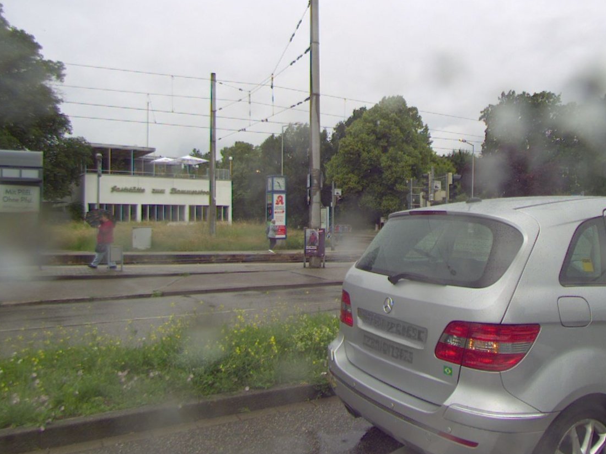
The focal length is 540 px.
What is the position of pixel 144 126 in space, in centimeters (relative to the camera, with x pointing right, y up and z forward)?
(-1701, 1057, 6164)

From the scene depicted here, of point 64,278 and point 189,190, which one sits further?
point 189,190

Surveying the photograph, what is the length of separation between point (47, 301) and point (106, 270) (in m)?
3.63

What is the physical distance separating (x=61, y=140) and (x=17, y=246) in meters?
32.3

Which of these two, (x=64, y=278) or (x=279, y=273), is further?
(x=279, y=273)

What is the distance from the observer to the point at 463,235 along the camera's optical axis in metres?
2.84

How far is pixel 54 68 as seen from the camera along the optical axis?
2162 inches

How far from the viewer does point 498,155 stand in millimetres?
55291

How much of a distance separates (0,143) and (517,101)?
63865mm

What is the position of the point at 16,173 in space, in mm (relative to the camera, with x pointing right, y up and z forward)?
(-7187, 1332, 14743)

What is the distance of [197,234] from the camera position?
28969 mm

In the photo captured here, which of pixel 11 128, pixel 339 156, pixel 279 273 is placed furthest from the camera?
pixel 339 156

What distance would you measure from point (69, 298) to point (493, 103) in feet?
244

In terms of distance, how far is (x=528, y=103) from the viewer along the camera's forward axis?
245ft

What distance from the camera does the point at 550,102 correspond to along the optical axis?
7356 cm

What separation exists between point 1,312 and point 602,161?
57810mm

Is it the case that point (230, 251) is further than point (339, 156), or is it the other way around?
point (339, 156)

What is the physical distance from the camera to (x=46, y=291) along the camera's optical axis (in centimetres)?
1242

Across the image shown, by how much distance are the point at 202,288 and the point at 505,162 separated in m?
48.8

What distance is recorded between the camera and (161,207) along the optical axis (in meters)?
51.6

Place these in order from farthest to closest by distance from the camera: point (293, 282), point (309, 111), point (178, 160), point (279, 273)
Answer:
point (178, 160) > point (309, 111) > point (279, 273) > point (293, 282)

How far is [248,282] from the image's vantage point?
13.8m

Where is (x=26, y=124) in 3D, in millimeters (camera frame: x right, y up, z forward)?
(-20258, 7310, 42869)
